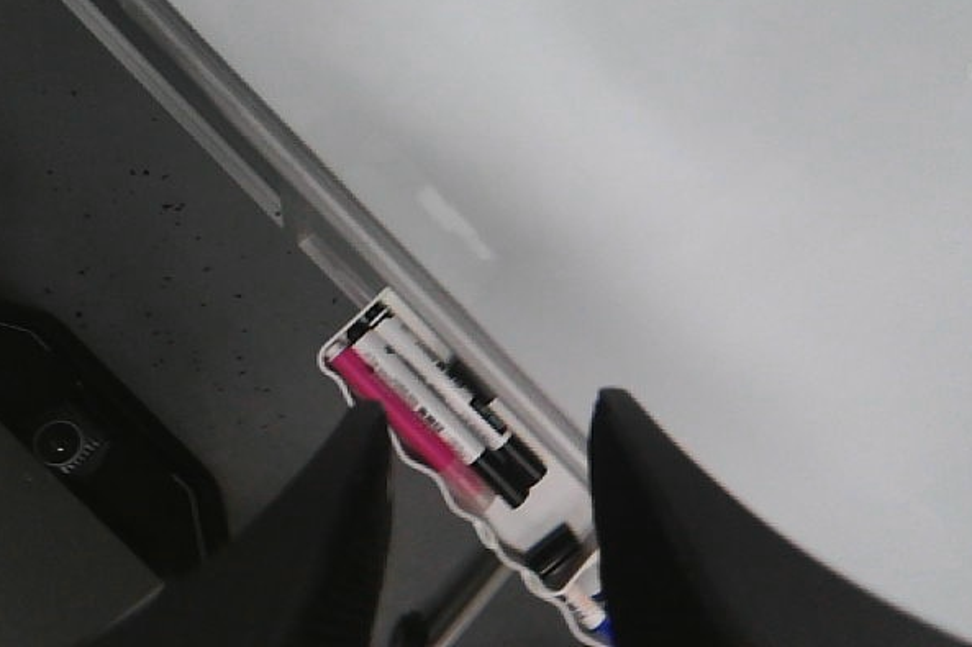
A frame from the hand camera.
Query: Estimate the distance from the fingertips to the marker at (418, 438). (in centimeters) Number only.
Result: 37.2
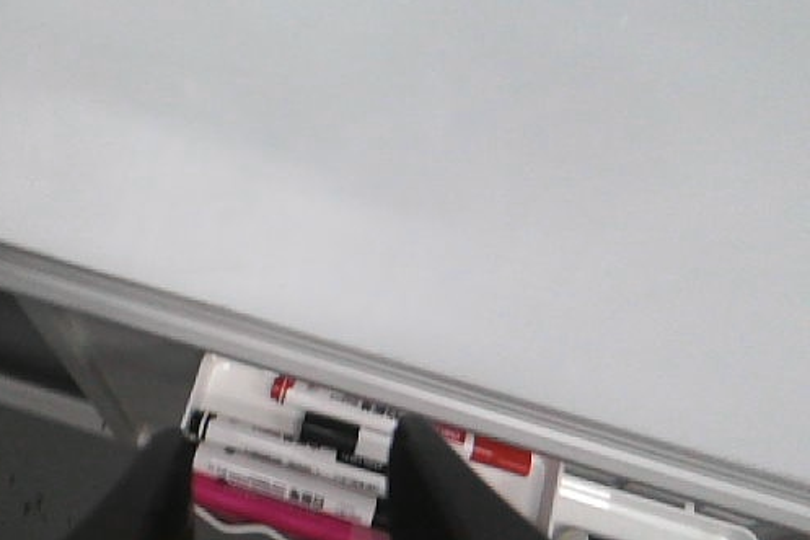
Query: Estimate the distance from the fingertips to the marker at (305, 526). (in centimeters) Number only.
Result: 32.1
